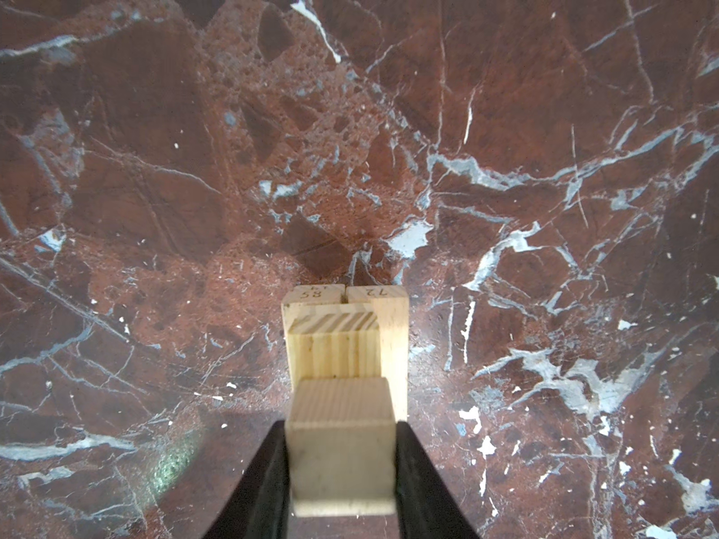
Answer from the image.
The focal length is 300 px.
Query: Relative to the camera, is pixel (515, 382) farther off than pixel (541, 172)? Answer yes or no.
Result: yes
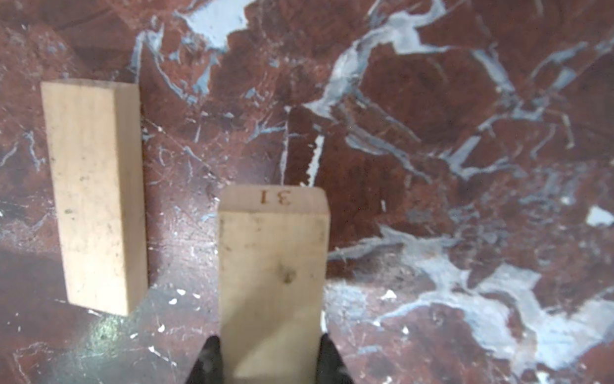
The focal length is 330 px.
Query: Relative to the camera, is pixel (164, 274) farther off than pixel (527, 183)? Answer yes or no.
Result: yes
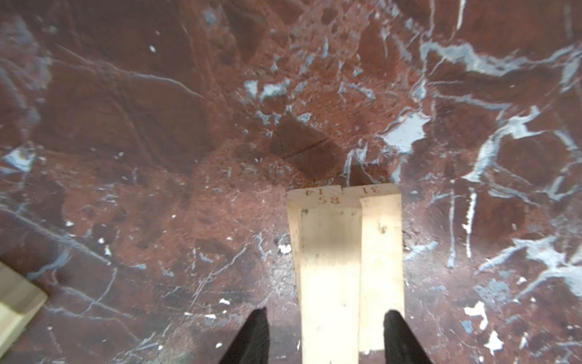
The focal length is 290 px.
Query: Relative to the camera, is pixel (36, 86) farther off than pixel (232, 327)? Answer yes or no.
Result: no
